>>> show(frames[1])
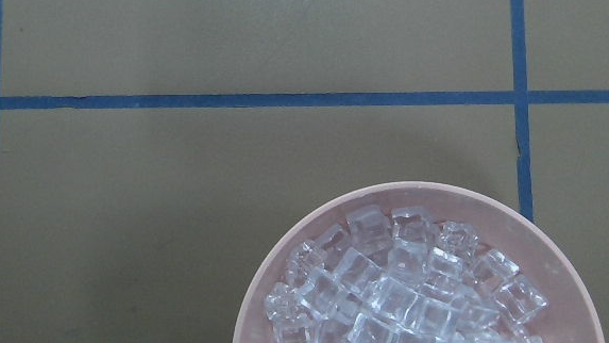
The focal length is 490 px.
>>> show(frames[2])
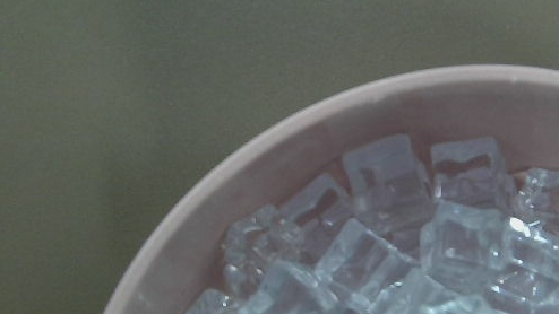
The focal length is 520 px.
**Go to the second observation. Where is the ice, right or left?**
right

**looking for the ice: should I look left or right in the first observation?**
right

